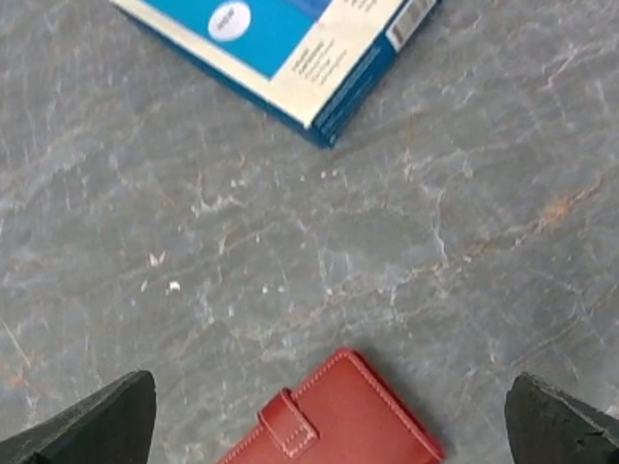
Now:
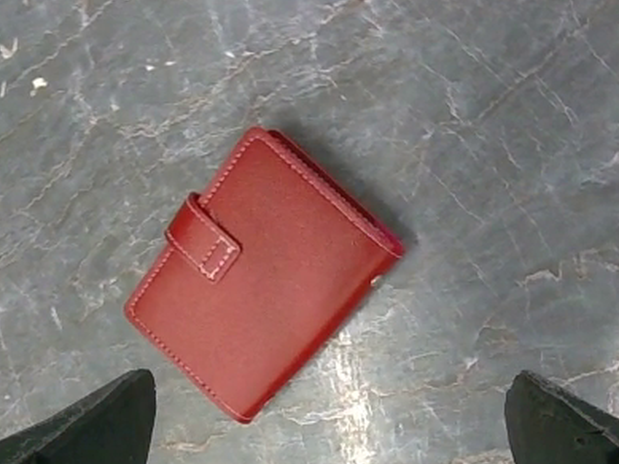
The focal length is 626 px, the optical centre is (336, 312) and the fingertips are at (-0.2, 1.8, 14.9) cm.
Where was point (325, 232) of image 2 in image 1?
[386, 433]
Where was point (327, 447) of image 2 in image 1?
out of view
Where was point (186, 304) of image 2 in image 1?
out of view
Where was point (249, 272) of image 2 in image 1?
[321, 456]
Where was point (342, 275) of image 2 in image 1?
out of view
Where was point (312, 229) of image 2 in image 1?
[377, 429]
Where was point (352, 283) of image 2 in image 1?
out of view
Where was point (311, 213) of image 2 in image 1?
[377, 417]
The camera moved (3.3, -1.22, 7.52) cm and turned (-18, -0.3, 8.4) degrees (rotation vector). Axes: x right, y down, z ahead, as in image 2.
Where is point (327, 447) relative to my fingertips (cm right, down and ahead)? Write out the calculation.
Same point in image 1: out of view, so can't triangulate
Depth ~ 27.8 cm
Right of the camera = (x - centre x) * depth / focal length = (327 - 336) * 27.8 / 626 = -0.4 cm
Down from the camera = (y - centre y) * depth / focal length = (447 - 312) * 27.8 / 626 = 6.0 cm
Offset = (right, down, depth) - fingertips = (-0.4, 6.0, 27.8) - (-0.2, 1.8, 14.9) = (-0.2, 4.2, 12.9) cm
Between the fingers? no
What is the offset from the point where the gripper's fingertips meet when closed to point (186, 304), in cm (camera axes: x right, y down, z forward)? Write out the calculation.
Same point in image 1: out of view, so can't triangulate
Depth ~ 26.5 cm
Right of the camera = (x - centre x) * depth / focal length = (186 - 336) * 26.5 / 626 = -6.3 cm
Down from the camera = (y - centre y) * depth / focal length = (304 - 312) * 26.5 / 626 = -0.3 cm
Offset = (right, down, depth) - fingertips = (-6.3, -0.3, 26.5) - (-0.2, 1.8, 14.9) = (-6.1, -2.1, 11.6) cm
Between the fingers? no
